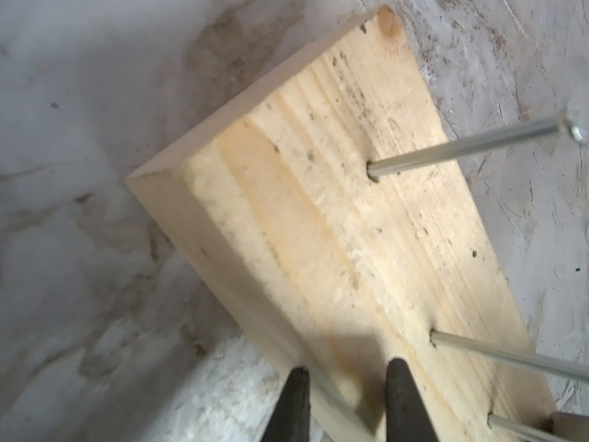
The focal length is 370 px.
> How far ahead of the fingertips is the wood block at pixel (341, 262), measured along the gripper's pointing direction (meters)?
0.007 meters
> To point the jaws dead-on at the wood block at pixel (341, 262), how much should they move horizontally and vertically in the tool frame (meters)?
right 0.002 meters / up 0.031 meters
